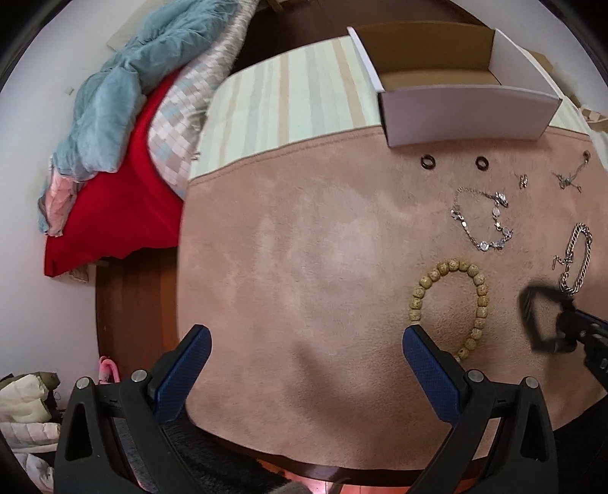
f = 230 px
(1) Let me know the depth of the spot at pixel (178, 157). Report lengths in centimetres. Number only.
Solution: 32.4
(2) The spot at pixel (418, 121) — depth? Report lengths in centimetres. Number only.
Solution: 14.7
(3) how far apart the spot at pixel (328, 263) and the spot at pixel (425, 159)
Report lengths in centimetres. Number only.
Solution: 12.7
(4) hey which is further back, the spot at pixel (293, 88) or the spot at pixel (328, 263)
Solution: spot at pixel (293, 88)
